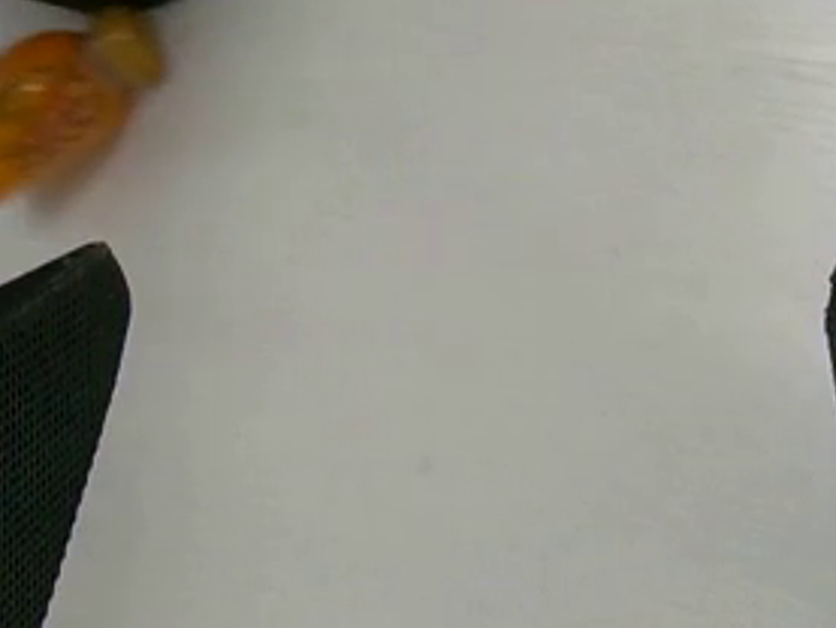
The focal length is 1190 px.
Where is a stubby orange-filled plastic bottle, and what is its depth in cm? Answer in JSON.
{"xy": [43, 110], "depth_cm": 57.8}
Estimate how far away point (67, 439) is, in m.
0.132
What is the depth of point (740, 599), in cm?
42.3
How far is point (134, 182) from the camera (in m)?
0.596
